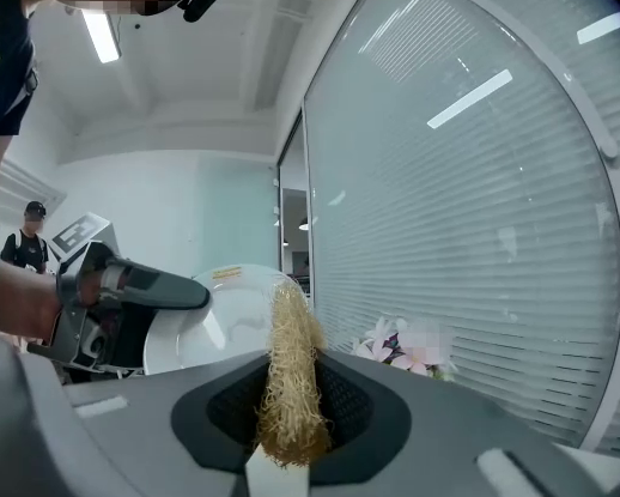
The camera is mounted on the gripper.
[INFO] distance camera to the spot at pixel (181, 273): 154 cm.
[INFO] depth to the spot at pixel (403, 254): 49 cm.
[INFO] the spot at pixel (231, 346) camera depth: 13 cm.
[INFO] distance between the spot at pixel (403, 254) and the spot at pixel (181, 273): 188 cm.
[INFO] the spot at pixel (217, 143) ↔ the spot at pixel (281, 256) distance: 168 cm.
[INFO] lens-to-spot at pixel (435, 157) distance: 39 cm.
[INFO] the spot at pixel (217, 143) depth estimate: 197 cm.
